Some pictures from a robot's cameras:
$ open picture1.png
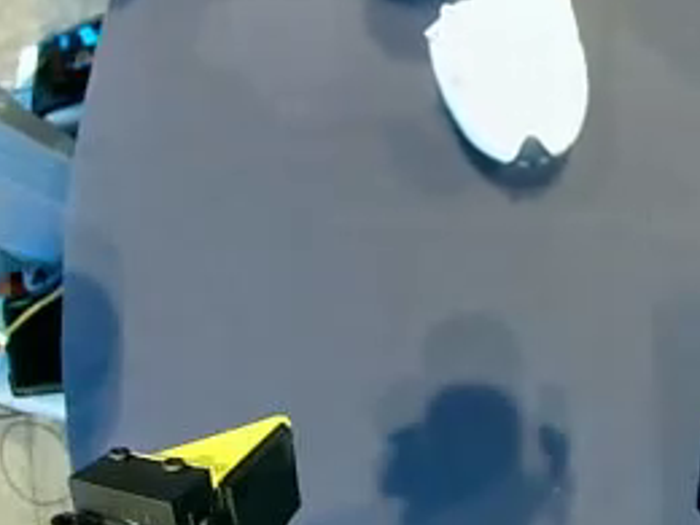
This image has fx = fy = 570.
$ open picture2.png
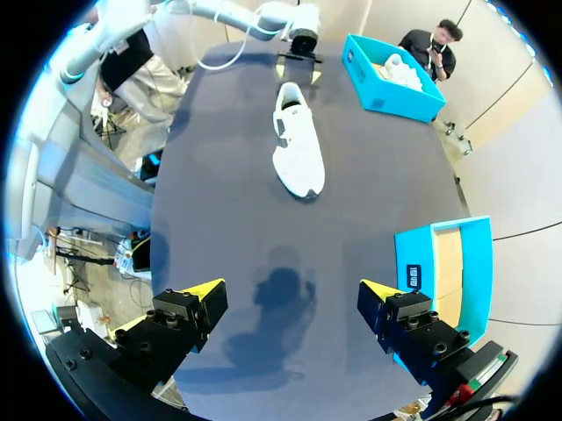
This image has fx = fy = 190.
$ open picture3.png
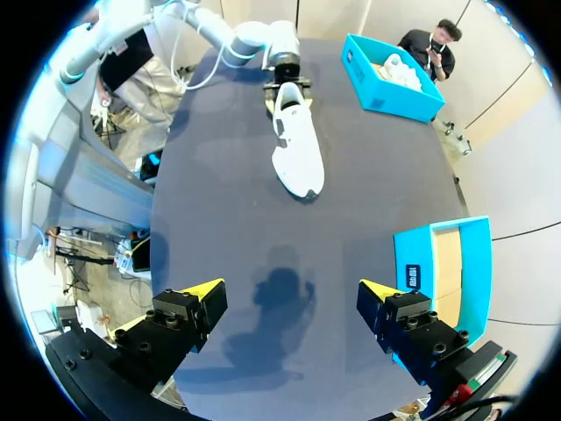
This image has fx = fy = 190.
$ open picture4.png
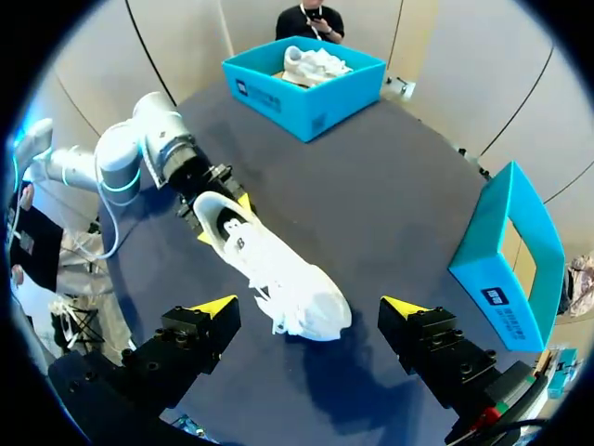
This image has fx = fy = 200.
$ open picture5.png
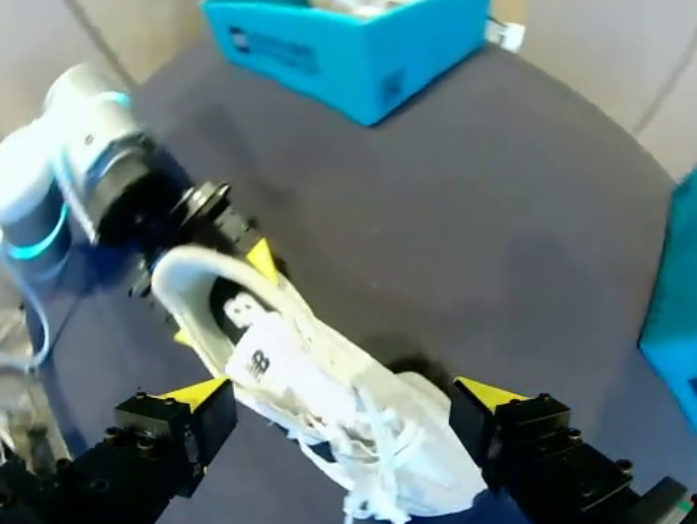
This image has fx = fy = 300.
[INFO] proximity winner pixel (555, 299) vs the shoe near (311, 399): The shoe near (311, 399).
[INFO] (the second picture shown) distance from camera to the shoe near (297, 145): 37.5 centimetres.
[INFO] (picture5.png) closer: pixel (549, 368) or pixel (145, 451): Pixel (145, 451).
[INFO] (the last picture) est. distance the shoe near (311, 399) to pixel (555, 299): 24.4 centimetres.
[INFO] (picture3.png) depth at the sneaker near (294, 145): 37.7 centimetres.
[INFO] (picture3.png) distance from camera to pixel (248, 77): 52.1 centimetres.
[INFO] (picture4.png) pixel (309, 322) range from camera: 24.3 centimetres.
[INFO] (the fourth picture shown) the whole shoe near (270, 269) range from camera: 24.4 centimetres.
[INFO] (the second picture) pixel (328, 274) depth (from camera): 39.7 centimetres.
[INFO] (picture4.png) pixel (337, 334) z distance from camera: 24.3 centimetres.
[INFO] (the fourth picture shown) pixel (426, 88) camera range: 102.3 centimetres.
